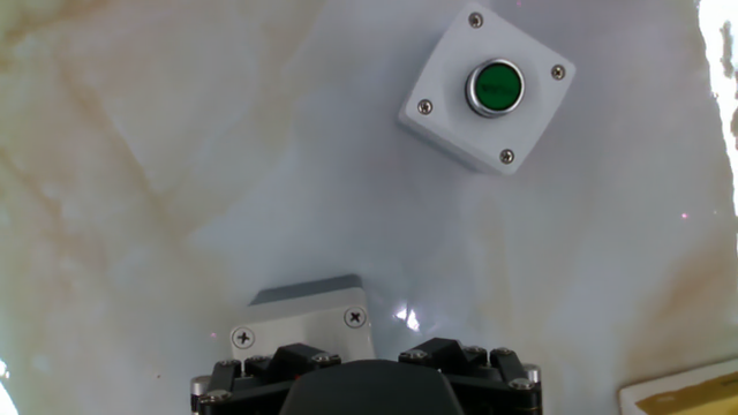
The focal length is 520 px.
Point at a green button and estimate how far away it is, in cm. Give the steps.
Position in the image: (498, 88)
Endpoints: (488, 108), (509, 65)
Span in the image = √((509 − 488)² + (108 − 65)²) = 48 px
Physical span ≈ 2.4 cm
Depth = focal length × physical span ÷ span in the image = 520 × 2.4 ÷ 48 = 26.0 cm
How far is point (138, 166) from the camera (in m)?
0.350
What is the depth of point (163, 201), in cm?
35.3
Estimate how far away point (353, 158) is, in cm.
35.7
